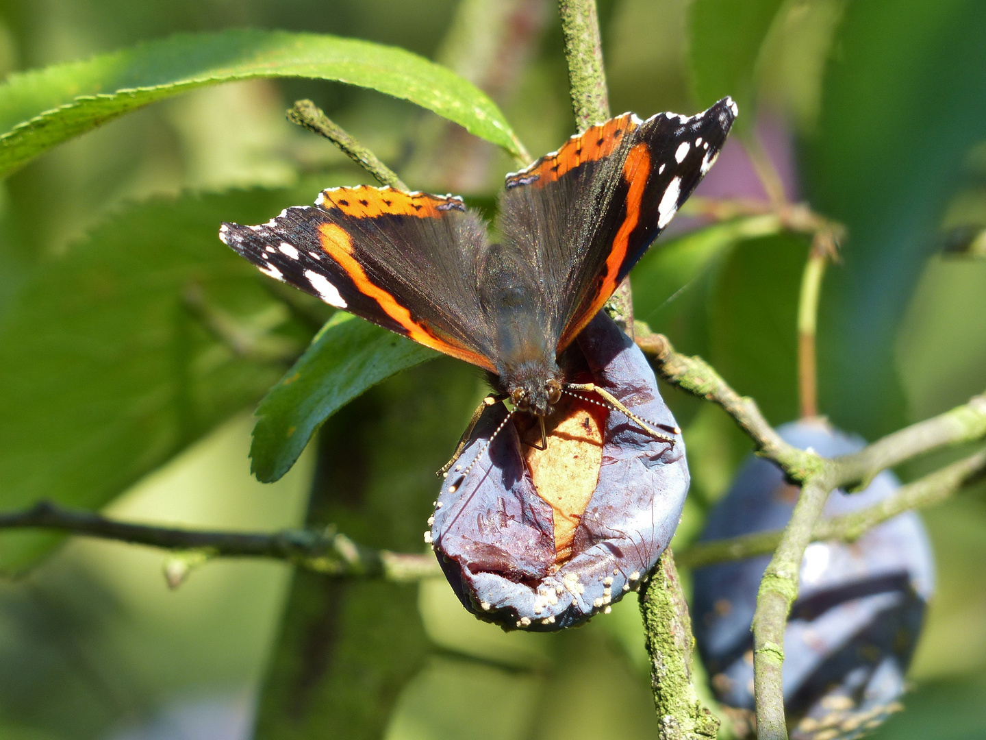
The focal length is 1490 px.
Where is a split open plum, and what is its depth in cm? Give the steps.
Location: (562, 498)
Endpoints: (482, 617), (648, 365)
Span in pixels = sqrt((648 - 482)^2 + (617 - 365)^2) = 302 px
Actual span ≈ 3.1 cm
Distance from the camera = focal length * actual span / span in pixels = 1490 * 3.1 / 302 = 15.3 cm
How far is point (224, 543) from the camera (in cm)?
19.5
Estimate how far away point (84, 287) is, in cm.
23.1
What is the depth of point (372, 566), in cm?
19.2
